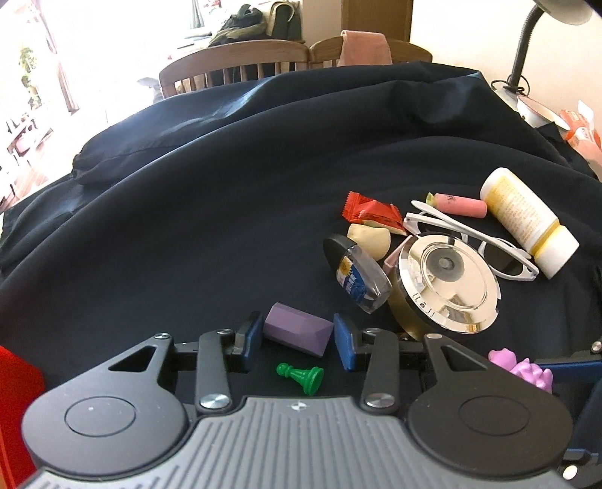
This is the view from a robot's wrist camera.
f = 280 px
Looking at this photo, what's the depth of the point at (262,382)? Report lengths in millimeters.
141
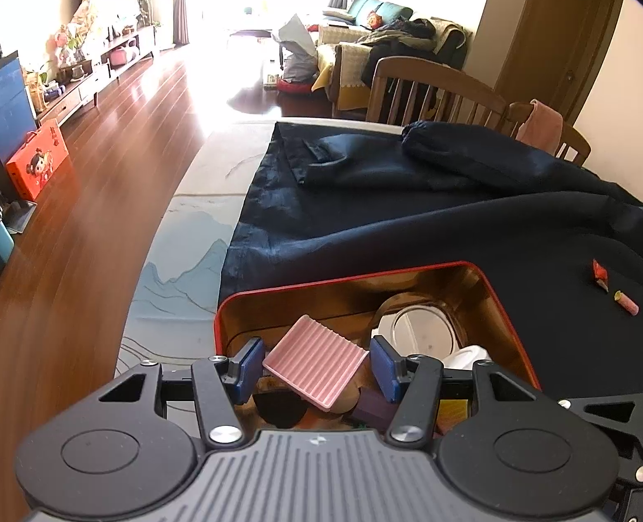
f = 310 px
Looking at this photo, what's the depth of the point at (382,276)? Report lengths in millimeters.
185
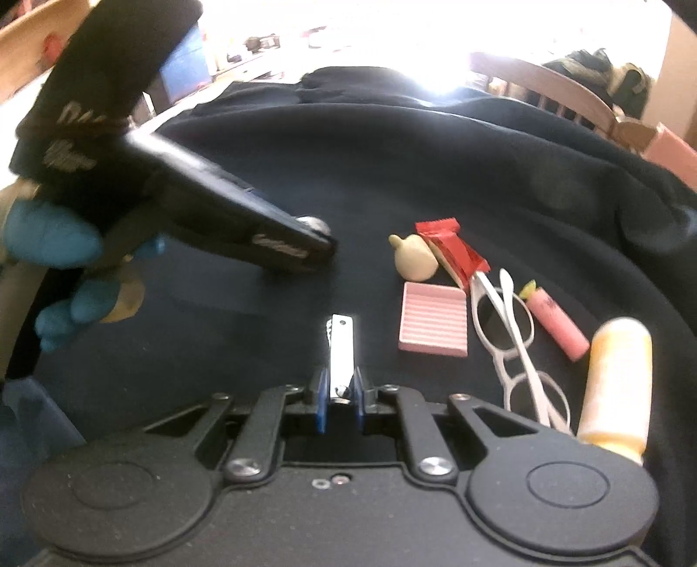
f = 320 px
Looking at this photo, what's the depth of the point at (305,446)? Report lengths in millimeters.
148
